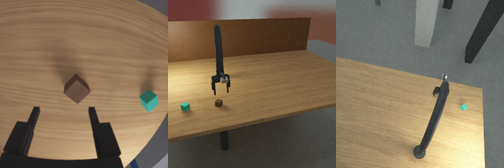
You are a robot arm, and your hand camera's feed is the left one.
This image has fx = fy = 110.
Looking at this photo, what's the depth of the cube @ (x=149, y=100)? 24.7 centimeters
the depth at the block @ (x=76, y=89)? 20.3 centimeters
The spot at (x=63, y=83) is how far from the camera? 23.4 centimeters
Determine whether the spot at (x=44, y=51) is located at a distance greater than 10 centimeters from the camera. Yep
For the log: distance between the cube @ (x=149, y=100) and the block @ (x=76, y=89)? 19.5 centimeters
